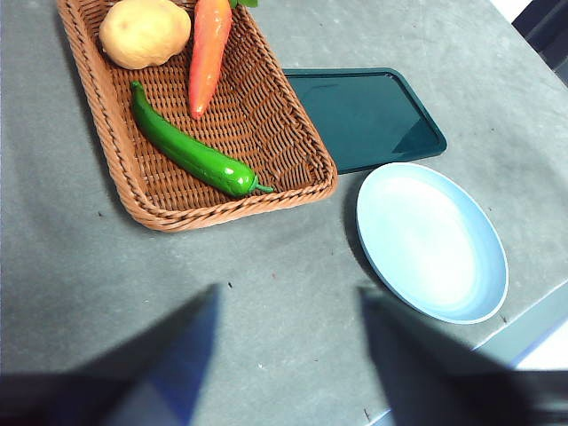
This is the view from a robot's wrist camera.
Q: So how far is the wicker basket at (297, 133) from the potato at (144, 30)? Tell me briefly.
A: ~17.4 centimeters
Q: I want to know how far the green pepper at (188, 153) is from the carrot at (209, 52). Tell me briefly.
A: Best guess: 12.4 centimeters.
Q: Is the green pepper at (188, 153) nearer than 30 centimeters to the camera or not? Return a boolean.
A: False
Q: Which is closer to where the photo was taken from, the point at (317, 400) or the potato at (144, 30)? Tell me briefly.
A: Looks like the point at (317, 400).
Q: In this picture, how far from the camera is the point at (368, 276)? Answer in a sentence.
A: It's roughly 41.4 centimeters from the lens.
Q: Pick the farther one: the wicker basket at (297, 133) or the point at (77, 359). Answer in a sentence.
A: The wicker basket at (297, 133) is more distant.
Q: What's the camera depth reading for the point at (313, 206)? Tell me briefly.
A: About 43.2 centimeters.
